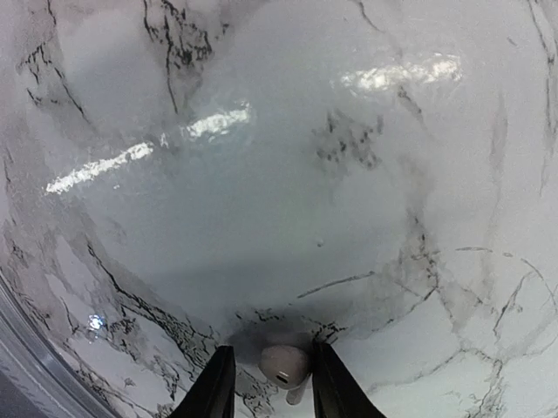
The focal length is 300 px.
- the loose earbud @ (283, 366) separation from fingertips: 0.8 centimeters.
